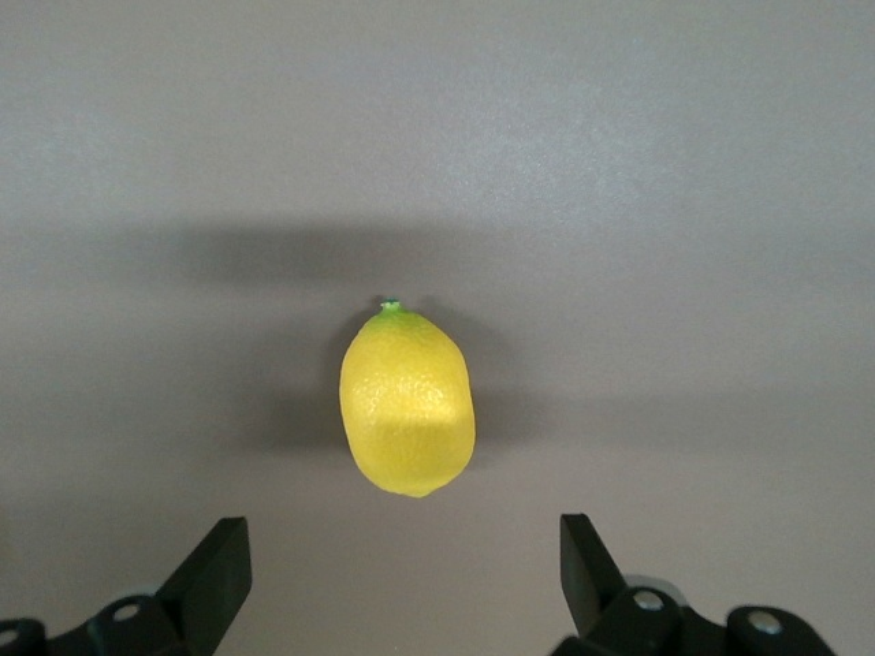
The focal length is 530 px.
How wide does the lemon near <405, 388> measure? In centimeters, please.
5.7

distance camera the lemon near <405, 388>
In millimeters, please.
220

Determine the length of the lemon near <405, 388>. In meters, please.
0.091

